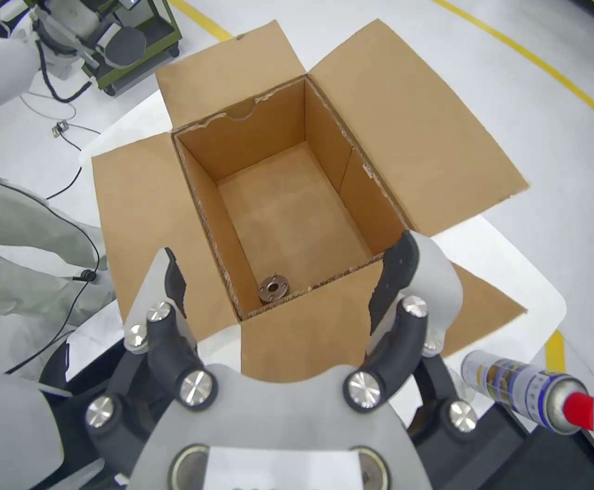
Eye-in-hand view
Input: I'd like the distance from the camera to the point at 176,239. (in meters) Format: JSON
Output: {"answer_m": 0.282}
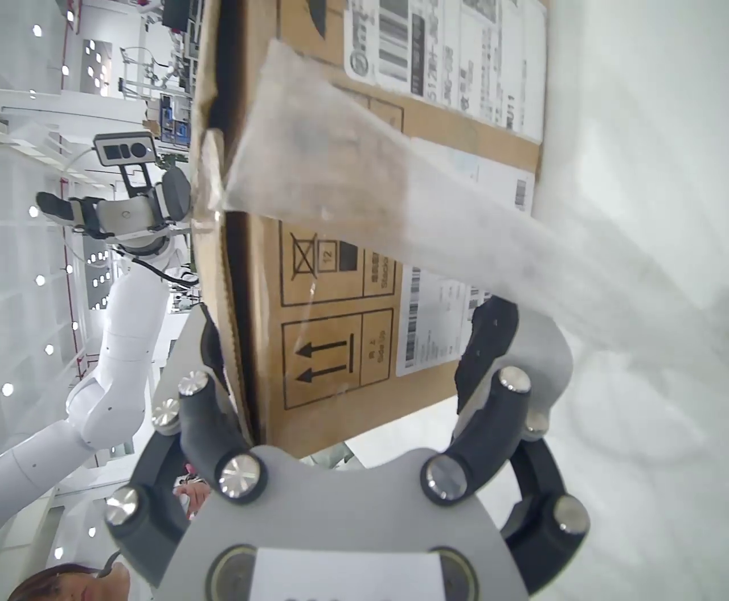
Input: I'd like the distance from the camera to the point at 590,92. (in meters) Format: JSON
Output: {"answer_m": 0.125}
